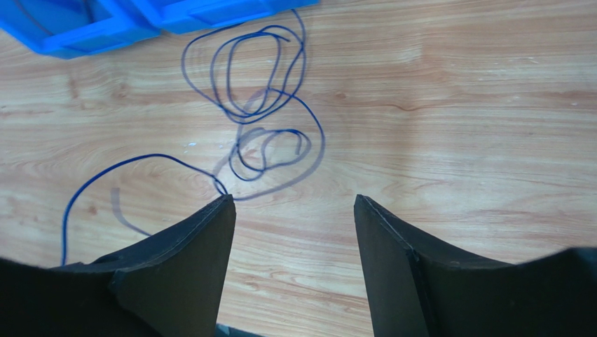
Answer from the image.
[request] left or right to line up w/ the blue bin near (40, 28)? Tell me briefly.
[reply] The blue bin near (40, 28)? left.
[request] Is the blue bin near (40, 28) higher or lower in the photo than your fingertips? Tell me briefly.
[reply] The blue bin near (40, 28) is higher in the photo.
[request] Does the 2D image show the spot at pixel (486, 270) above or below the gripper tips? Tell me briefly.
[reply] The spot at pixel (486, 270) appears below the gripper tips in the 2D image.
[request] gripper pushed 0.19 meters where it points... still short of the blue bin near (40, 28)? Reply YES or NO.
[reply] YES
